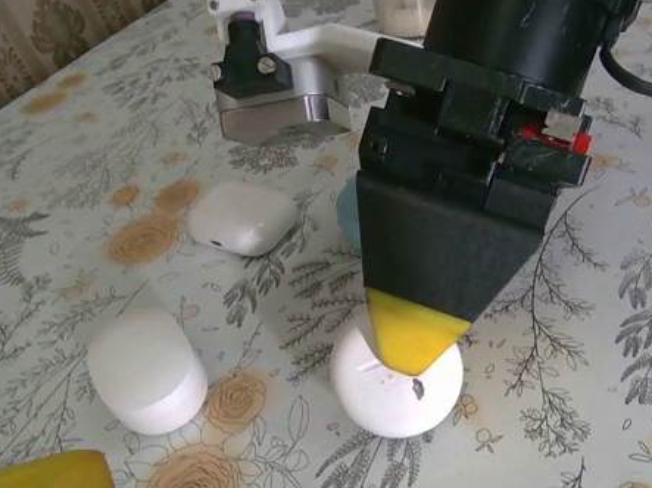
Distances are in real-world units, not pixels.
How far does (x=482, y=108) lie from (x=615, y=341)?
132 mm

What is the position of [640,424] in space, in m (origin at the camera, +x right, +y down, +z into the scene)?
(0.115, 0.066, 0.196)

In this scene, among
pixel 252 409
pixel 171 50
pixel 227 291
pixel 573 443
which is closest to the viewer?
pixel 573 443

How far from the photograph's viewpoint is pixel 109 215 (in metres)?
0.380

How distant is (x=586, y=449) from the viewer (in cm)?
19.4

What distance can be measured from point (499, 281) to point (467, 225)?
1.9 centimetres

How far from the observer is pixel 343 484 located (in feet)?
0.682

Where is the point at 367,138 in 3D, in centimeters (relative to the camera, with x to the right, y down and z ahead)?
(1.3, -3.2, 17.7)

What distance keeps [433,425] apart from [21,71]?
0.553m

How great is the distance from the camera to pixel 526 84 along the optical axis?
5.82 inches

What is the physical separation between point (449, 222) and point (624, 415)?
0.352 ft

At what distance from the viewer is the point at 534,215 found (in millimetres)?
162

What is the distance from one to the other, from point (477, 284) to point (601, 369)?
89 millimetres

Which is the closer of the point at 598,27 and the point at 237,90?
the point at 598,27

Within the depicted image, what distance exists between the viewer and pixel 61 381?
0.280m

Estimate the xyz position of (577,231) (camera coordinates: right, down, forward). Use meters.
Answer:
(0.126, -0.006, 0.276)

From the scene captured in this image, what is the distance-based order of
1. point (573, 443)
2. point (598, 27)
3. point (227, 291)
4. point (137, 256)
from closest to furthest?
point (598, 27) → point (573, 443) → point (227, 291) → point (137, 256)

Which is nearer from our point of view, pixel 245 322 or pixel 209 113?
pixel 245 322

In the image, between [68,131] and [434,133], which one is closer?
[434,133]

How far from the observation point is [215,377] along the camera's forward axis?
0.854 ft

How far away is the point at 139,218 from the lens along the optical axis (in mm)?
370

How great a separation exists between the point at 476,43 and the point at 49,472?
5.97 inches

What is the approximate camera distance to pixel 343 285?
0.937 feet
